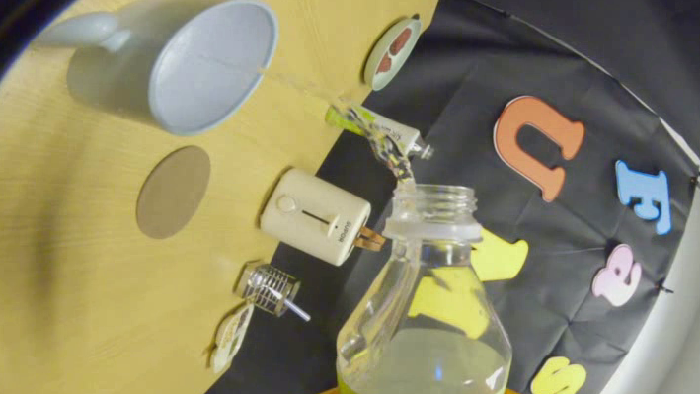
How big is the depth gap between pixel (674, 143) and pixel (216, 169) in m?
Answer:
0.427
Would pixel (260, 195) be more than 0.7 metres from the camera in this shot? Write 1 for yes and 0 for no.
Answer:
0
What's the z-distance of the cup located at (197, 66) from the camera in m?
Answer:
0.224
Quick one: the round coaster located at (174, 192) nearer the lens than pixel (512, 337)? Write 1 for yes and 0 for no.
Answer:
1
